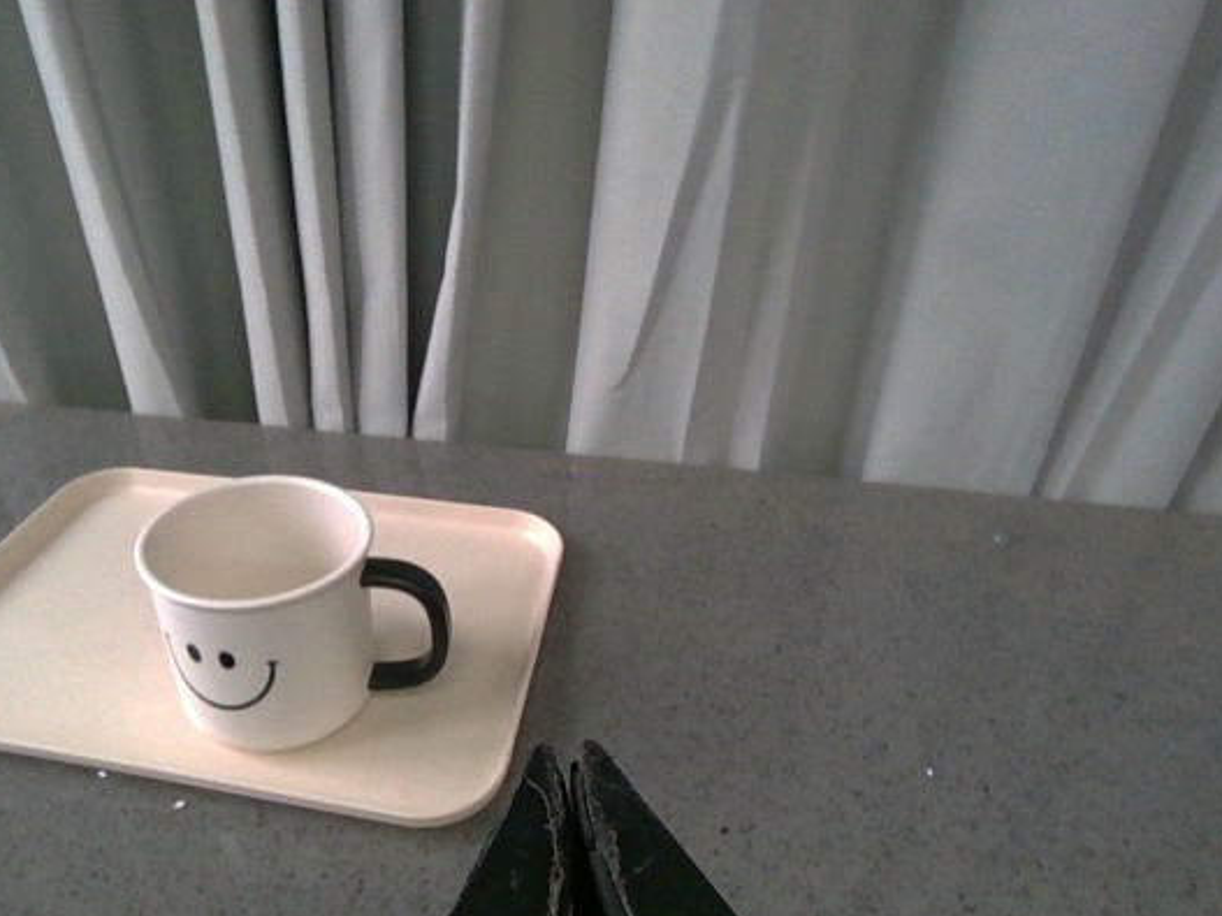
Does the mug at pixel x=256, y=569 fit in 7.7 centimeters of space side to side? nope
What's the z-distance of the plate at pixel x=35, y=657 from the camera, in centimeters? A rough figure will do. 44
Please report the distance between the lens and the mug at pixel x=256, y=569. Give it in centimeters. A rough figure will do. 43
